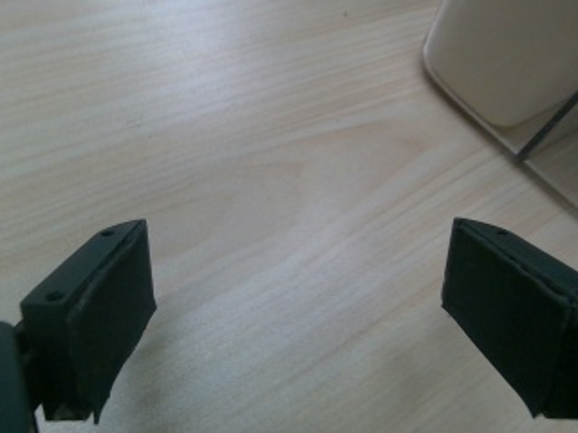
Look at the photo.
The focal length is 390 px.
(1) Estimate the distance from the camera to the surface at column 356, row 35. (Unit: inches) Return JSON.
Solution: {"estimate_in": 8.0}
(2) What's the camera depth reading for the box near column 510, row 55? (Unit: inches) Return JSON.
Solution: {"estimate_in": 5.9}
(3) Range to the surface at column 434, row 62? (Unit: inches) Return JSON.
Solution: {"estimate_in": 7.0}
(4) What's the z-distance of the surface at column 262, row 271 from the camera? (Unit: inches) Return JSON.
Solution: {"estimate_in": 4.9}
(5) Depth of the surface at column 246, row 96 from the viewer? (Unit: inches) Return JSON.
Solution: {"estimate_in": 6.6}
